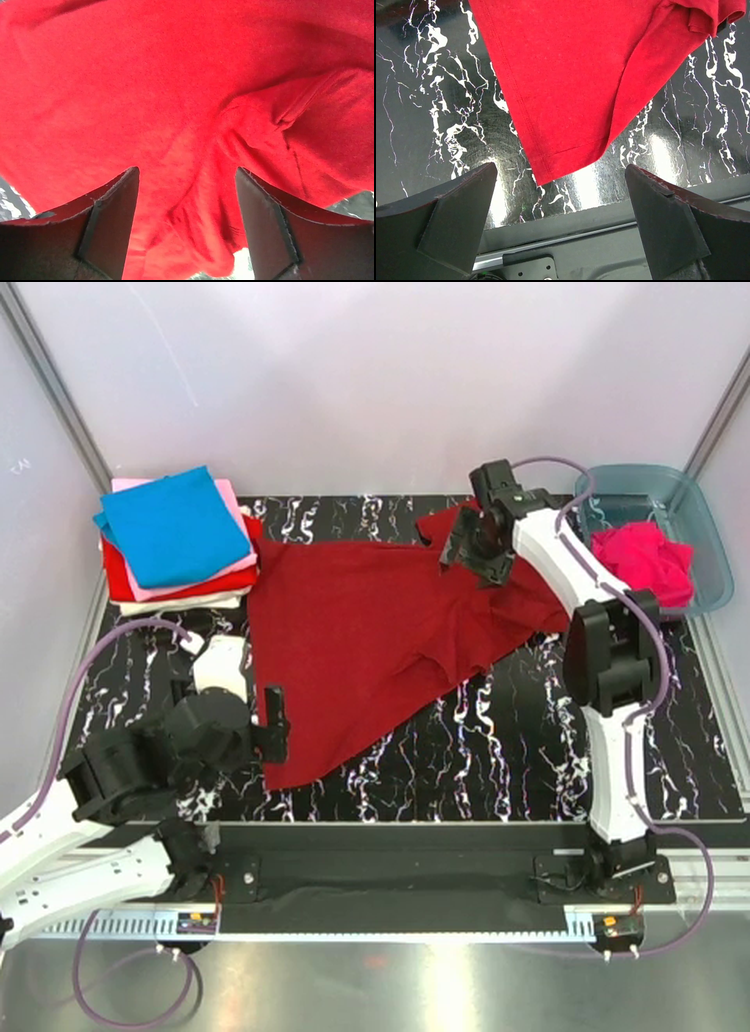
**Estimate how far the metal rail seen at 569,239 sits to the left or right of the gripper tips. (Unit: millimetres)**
Looks like 10 mm to the right.

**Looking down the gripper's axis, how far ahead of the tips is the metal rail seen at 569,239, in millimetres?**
27 mm ahead.

